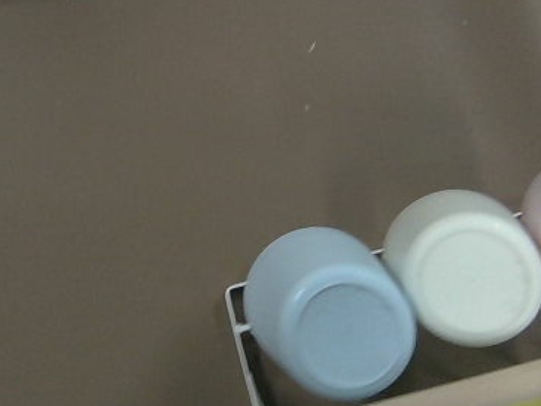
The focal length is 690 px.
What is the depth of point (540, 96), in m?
0.468
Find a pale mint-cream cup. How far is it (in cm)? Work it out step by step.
Pixel: (467, 267)
Edges: (425, 196), (510, 338)
Apparent size = √((510 − 425)² + (338 − 196)²) = 165 px
Real size ≈ 7.2 cm
Distance from the camera = focal length × real size ÷ apparent size = 690 × 7.2 ÷ 165 = 30.1 cm
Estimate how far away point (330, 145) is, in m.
0.460
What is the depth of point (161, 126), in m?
0.460
